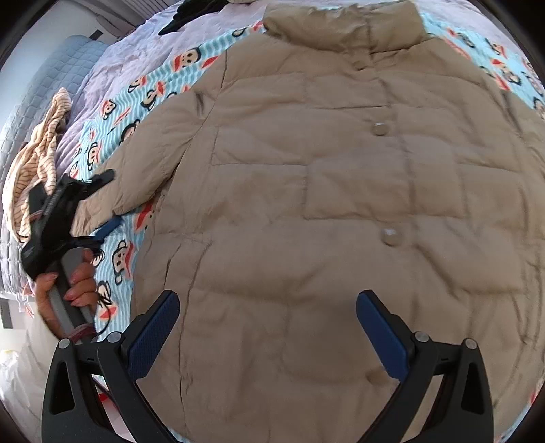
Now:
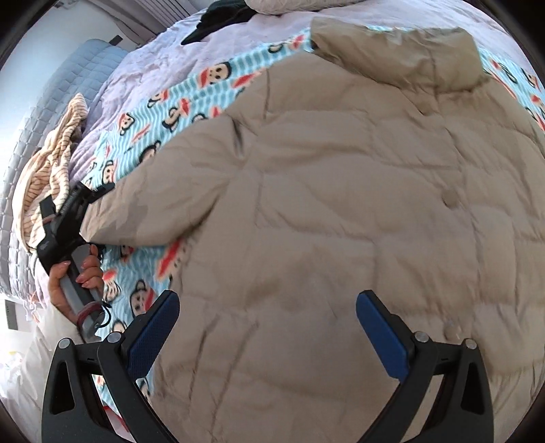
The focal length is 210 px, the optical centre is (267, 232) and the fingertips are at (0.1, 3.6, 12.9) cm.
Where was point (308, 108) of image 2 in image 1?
[256, 75]
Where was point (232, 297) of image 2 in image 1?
[192, 223]
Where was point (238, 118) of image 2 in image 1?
[202, 90]
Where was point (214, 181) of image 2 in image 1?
[181, 140]
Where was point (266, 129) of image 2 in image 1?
[222, 95]
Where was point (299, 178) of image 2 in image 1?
[246, 127]
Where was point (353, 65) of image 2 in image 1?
[296, 39]
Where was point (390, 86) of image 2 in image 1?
[328, 51]
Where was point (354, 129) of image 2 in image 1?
[292, 86]
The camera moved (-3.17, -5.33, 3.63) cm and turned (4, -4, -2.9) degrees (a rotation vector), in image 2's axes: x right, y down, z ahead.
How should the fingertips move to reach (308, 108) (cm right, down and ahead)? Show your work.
In image 1: (256, 75)
Lens distortion: too large to triangulate
Estimated depth ~ 18.9 cm
Right of the camera ~ 4.3 cm
Down from the camera ~ -12.9 cm
From the fingertips = (right, down, depth) - fingertips = (4.3, -12.9, 18.9) - (0.1, 3.6, 12.9) = (4.2, -16.5, 6.0) cm
Would the fingertips close on that exact spot? no
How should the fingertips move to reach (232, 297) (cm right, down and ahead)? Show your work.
In image 1: (192, 223)
Lens distortion: small
Without the rotation = (192, 223) rotated by (-4, 4, 2.9) degrees = (208, 234)
Disparity in y = 234 - 297 = -63 px
Pixels from centre = 234 - 232 = 2 px
Depth = (focal length * move down - pixels from centre * move ahead) / disparity = (210 * (-5.33) - 2 * 3.63) / (-63) = (-1119.3 - 7.26) / (-63) = -1126.56 / (-63) = 17.9 cm
Right of the camera ~ -3.0 cm
Down from the camera ~ 5.8 cm
From the fingertips = (right, down, depth) - fingertips = (-3.0, 5.8, 17.9) - (0.1, 3.6, 12.9) = (-3.1, 2.2, 5.0) cm
Would the fingertips close on that exact spot? no
